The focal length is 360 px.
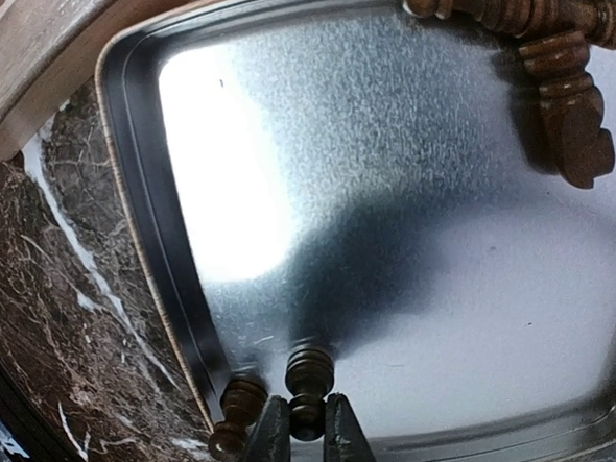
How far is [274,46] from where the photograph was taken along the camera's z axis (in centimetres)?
7.9

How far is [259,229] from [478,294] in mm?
65

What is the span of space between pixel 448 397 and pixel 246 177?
0.099 meters

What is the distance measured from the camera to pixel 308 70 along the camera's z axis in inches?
3.15

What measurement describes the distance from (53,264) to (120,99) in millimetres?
71

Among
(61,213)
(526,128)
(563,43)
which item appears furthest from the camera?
(61,213)

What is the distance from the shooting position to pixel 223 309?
10.5 centimetres

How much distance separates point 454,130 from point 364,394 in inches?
3.44

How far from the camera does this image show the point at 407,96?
0.080 meters

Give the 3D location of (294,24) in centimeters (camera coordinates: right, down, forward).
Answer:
(-0.3, -5.0, 7.6)

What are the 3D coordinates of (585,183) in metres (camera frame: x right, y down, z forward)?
(0.068, -0.012, 0.069)

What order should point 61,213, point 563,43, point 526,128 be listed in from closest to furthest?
point 563,43
point 526,128
point 61,213

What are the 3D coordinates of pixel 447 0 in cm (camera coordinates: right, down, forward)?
(2.9, -4.8, 6.0)

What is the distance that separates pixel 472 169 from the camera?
8.4 centimetres

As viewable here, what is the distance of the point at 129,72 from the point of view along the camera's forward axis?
79 mm

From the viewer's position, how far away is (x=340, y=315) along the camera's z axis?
0.102 m

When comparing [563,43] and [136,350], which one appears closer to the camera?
[563,43]

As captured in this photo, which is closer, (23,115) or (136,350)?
(23,115)

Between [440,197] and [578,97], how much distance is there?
0.044m

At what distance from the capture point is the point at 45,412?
148 mm

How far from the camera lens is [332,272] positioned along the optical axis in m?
0.097

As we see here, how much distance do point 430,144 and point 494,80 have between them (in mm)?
24

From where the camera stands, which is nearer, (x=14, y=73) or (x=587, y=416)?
(x=14, y=73)
